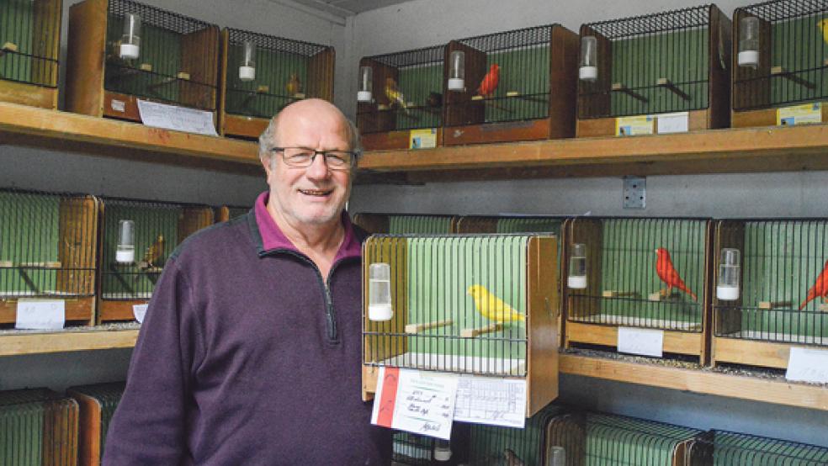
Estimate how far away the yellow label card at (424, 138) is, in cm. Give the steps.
Edges: (409, 138), (437, 138)
Actual size: about 8.2 cm
Size in pixels = 437 - 409 = 28 px
Focal length: about 740 px
Distance = focal length * actual size / size in pixels = 740 * 8.2 / 28 = 216.7 cm
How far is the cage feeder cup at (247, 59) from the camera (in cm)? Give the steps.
Edges: (247, 40), (246, 81)
Actual size: about 11.5 cm
Size in pixels = sqrt((247 - 246)^2 + (81 - 40)^2) = 41 px
Distance = focal length * actual size / size in pixels = 740 * 11.5 / 41 = 207.6 cm
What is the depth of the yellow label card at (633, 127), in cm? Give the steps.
Edges: (615, 126), (655, 125)
Actual size: about 9.6 cm
Size in pixels = sqrt((655 - 615)^2 + (126 - 125)^2) = 40 px
Distance = focal length * actual size / size in pixels = 740 * 9.6 / 40 = 177.6 cm
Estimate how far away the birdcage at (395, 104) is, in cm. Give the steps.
Edges: (400, 51), (400, 149)
Actual size: about 30.3 cm
Size in pixels = 149 - 51 = 98 px
Distance = focal length * actual size / size in pixels = 740 * 30.3 / 98 = 228.8 cm
